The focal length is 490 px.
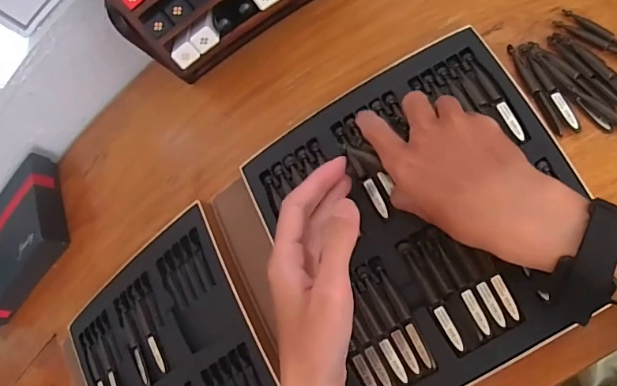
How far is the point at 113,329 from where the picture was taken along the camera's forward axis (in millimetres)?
449

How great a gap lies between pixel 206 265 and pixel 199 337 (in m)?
0.061

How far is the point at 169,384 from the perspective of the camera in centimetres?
40.7

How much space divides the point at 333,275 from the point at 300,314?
0.030 metres

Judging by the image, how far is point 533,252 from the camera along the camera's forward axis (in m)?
0.233

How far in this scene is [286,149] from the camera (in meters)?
0.406

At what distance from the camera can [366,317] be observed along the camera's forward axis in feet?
1.135

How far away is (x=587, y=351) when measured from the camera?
0.947 ft

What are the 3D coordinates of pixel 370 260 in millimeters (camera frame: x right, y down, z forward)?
(46, 50, 355)

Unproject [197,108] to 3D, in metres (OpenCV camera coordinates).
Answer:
(-0.116, -0.088, 0.488)

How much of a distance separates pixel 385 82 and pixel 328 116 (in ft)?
0.172

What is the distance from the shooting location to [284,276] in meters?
0.278

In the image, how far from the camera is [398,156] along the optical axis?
30.4 cm

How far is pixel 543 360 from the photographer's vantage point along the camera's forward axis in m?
0.297

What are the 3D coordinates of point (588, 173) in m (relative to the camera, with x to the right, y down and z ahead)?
(0.203, -0.022, 0.319)
